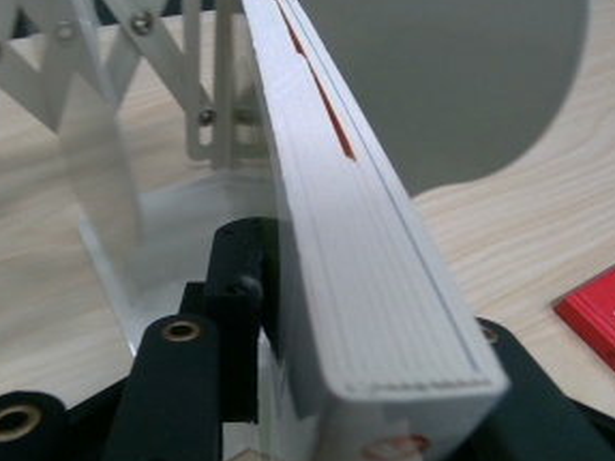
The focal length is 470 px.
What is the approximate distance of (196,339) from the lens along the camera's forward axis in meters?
0.070

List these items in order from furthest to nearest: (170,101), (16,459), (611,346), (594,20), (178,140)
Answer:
(594,20)
(170,101)
(178,140)
(611,346)
(16,459)

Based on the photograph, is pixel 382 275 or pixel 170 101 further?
pixel 170 101

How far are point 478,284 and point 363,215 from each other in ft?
0.646

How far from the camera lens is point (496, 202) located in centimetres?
29.0

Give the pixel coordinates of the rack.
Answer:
(20, 88)

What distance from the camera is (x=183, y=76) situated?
18.6cm

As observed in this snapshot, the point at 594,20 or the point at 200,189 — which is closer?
the point at 200,189

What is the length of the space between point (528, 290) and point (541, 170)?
4.19 inches

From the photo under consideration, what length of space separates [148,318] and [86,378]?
34 millimetres

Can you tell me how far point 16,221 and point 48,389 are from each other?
90 millimetres

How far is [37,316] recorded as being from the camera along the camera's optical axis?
0.187 meters

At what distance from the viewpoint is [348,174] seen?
2.91 inches

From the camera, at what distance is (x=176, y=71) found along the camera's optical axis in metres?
0.184

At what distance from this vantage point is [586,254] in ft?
0.903

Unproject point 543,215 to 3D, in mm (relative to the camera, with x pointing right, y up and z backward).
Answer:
(139, 9, -290)

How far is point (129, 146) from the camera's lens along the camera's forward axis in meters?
0.261

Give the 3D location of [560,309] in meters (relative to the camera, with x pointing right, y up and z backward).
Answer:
(0.123, -0.039, -0.242)
